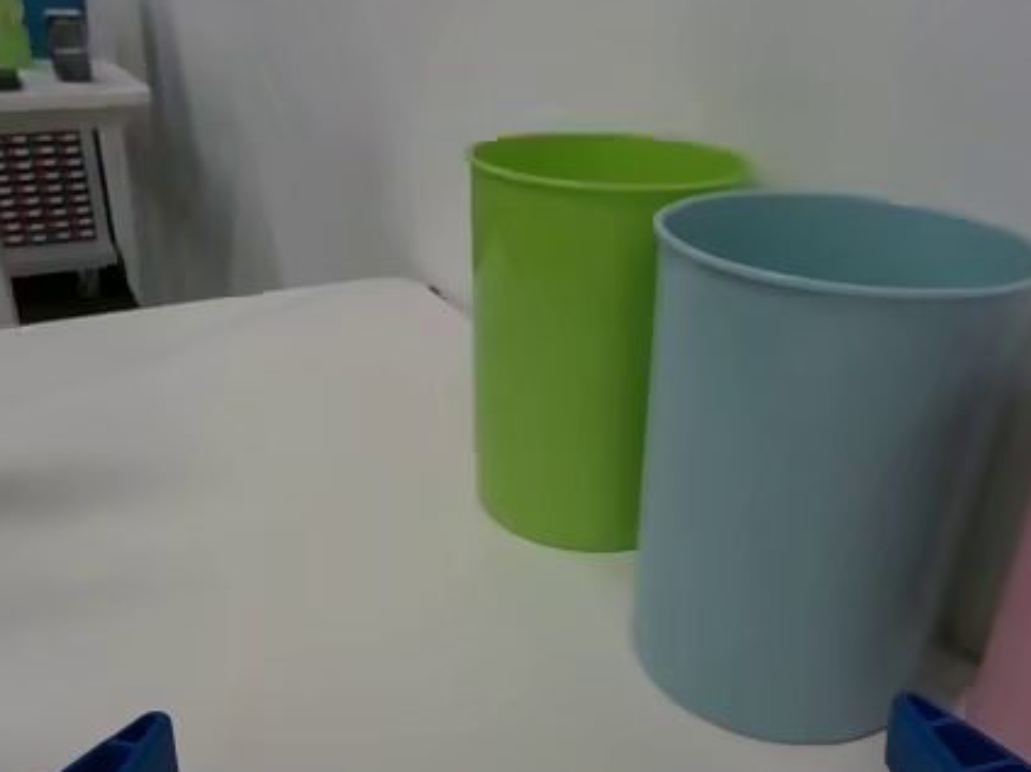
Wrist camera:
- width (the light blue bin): 14.4 cm
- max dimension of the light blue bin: 26.6 cm
